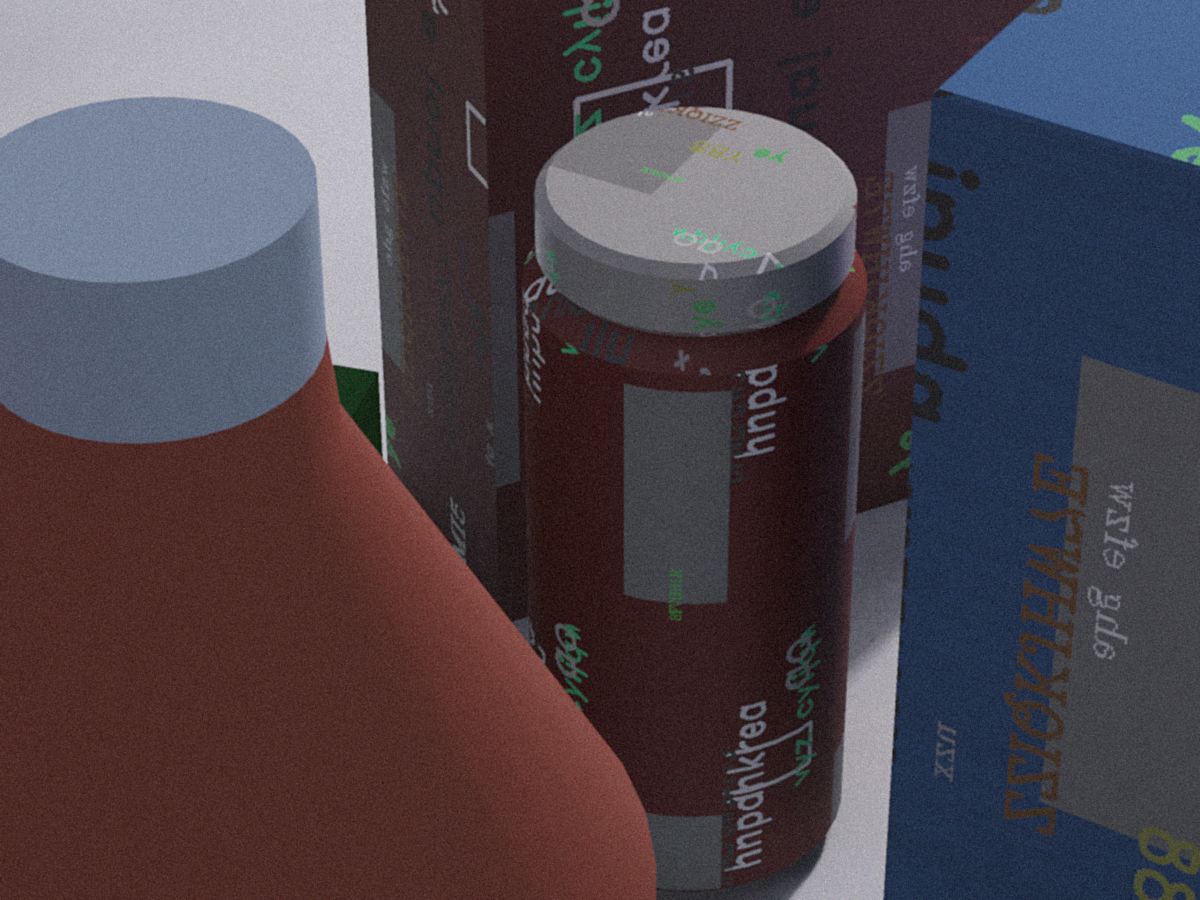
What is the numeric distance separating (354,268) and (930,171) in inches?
13.14

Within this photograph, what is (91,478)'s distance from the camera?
0.29m

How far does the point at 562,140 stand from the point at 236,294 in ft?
1.30

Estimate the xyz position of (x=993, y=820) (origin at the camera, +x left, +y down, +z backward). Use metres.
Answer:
(-0.070, 0.065, -0.604)

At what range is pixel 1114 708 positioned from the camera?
0.57 meters

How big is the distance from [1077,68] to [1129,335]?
43mm

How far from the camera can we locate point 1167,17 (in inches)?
21.61

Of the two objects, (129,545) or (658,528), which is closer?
(129,545)

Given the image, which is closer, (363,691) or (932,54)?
(363,691)

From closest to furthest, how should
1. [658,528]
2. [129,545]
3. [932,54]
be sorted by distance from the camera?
[129,545] → [658,528] → [932,54]

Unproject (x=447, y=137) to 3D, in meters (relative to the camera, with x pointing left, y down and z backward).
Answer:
(0.031, -0.063, -0.684)

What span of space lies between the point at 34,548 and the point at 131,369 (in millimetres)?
22

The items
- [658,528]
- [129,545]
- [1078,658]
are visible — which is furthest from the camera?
[658,528]

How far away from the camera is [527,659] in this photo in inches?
12.79

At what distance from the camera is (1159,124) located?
20.52 inches

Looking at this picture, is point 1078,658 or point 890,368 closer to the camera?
point 1078,658

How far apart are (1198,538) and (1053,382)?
3.4cm

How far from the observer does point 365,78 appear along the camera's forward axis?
3.052ft

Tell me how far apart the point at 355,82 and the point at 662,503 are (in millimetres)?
349

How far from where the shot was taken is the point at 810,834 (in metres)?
0.67

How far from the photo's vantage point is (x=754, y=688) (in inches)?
24.94

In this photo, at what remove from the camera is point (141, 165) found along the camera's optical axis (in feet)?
0.95

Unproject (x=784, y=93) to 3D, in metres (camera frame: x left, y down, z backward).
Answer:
(-0.037, -0.072, -0.693)
